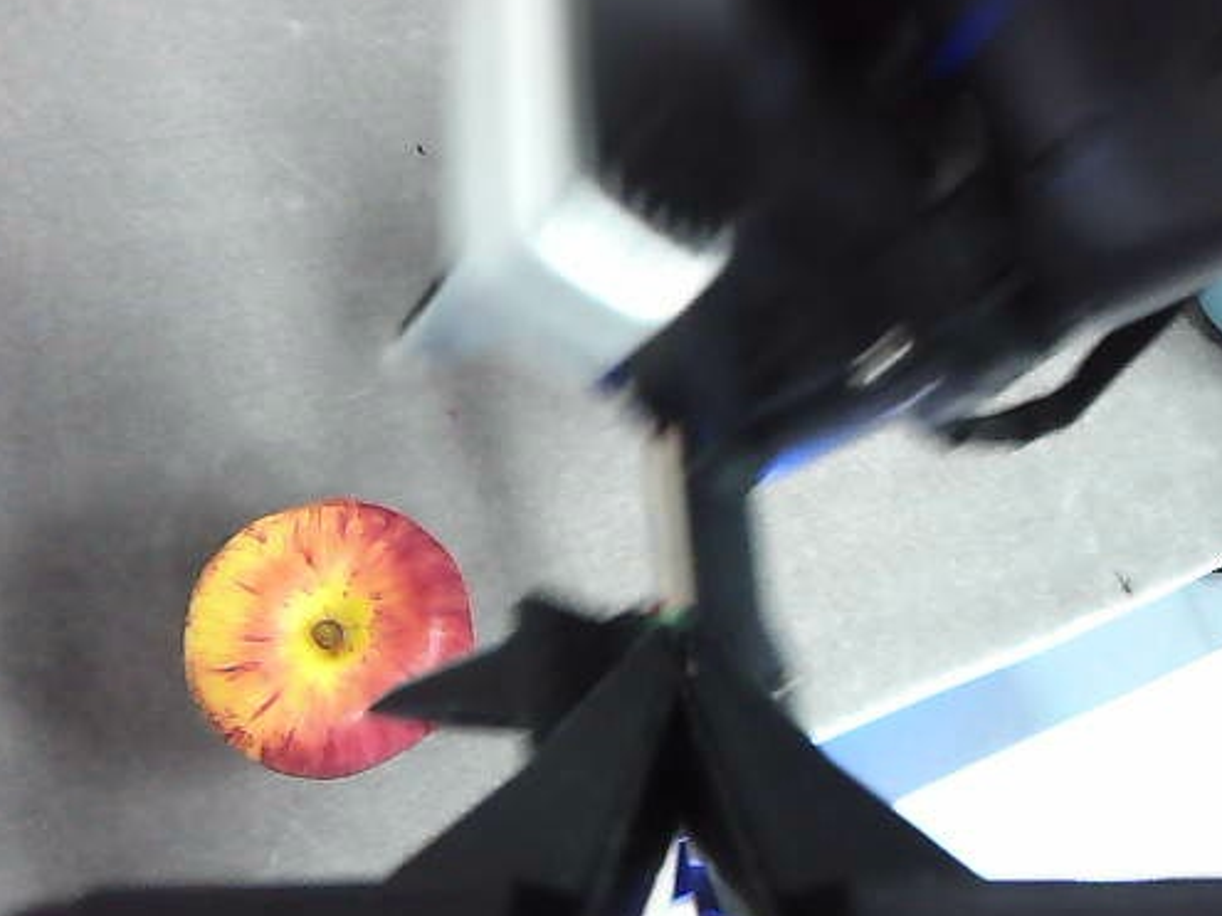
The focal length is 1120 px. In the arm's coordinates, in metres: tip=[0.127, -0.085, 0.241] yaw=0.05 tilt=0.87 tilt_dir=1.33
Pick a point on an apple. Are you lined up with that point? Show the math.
Apple: at (332, 601)
Going straight down, the gripper lands at: (419, 889)
Offset right in the picture ~ -0.036 m
Offset up in the picture ~ 0.062 m
Picture right, in the arm's axes = (cos(yaw), sin(yaw)) = (cos(0.05), sin(0.05)) = (0.999, 0.050)
Picture up, in the arm's axes = (-sin(yaw), cos(yaw)) = (-0.050, 0.999)
Move = offset right * picture right + offset up * picture up = -0.036 * (0.999, 0.050) + 0.062 * (-0.050, 0.999) = (-0.039, 0.060) m
Goal = tip + move = (0.127, -0.085) + (-0.039, 0.060) = (0.088, -0.025) m
Distance to move = sqrt((-0.039)**2 + 0.060**2) = 0.072 m
Lined up (within 0.02 m)? 0.072 >= 0.02, so no
